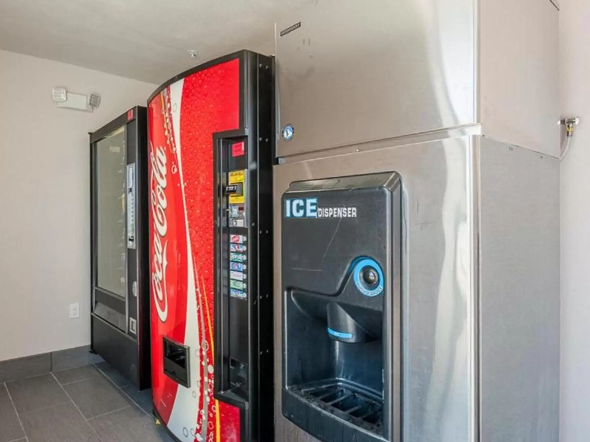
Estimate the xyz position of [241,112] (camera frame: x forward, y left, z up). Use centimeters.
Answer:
(145, 20, 41)

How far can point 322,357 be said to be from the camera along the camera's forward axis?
1233 mm

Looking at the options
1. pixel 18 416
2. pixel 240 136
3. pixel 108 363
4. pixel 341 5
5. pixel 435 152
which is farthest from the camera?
pixel 108 363

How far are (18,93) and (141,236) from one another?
157cm

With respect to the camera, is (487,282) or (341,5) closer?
(487,282)

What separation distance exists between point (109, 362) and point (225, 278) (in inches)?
68.8

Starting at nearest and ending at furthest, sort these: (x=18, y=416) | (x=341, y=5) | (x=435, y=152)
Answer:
(x=435, y=152)
(x=341, y=5)
(x=18, y=416)

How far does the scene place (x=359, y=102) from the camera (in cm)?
105

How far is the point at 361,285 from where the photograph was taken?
3.23ft

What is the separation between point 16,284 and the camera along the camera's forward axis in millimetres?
2730

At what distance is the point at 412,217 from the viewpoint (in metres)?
0.93

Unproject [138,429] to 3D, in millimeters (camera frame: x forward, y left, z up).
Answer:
(2129, 871, -1156)

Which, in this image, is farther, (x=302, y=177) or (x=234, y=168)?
(x=234, y=168)

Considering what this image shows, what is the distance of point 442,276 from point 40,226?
2985mm

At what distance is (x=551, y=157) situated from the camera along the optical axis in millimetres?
1235

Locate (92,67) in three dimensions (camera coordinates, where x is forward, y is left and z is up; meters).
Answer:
(3.00, 1.64, 1.24)

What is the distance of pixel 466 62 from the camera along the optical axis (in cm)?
87

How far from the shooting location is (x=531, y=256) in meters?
1.11

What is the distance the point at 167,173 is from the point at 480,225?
4.61ft

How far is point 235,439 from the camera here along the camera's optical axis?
151cm

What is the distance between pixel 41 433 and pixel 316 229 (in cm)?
209

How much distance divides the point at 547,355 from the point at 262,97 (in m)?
1.25
